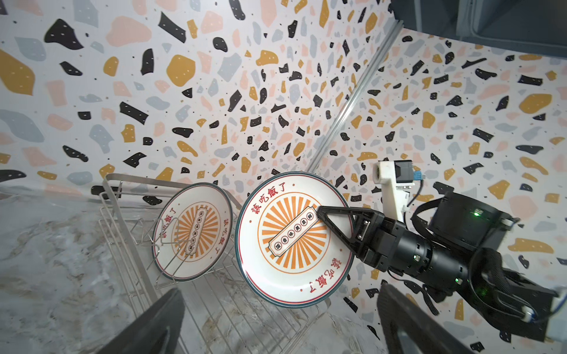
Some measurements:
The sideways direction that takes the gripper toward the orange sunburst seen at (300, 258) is right.
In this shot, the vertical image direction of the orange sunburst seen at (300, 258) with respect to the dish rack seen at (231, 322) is up.
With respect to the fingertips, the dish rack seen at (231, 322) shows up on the left side of the frame.
